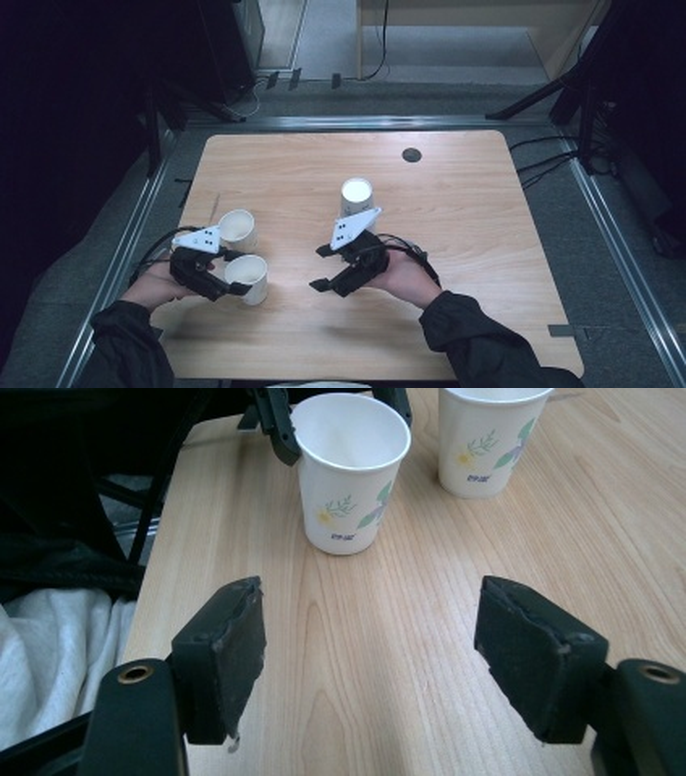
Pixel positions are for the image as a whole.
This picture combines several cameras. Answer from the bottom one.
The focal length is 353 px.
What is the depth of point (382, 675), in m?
0.195
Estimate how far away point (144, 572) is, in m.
0.286
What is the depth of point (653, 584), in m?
0.209
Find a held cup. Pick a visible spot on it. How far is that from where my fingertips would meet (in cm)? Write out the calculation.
Where the fingertips would meet: pixel (370, 602), depth ~ 11.2 cm
Held cup: pixel (350, 474), depth ~ 18.6 cm
Forward = object depth - fingertip depth = 18.6 - 11.2 = 7.4 cm
Right of the fingertips ~ -0.5 cm
Down from the fingertips ~ -6.3 cm
Distance = sqrt(forward**2 + right**2 + down**2) = sqrt(7.4**2 + (-0.5)**2 + (-6.3)**2) = 9.7 cm
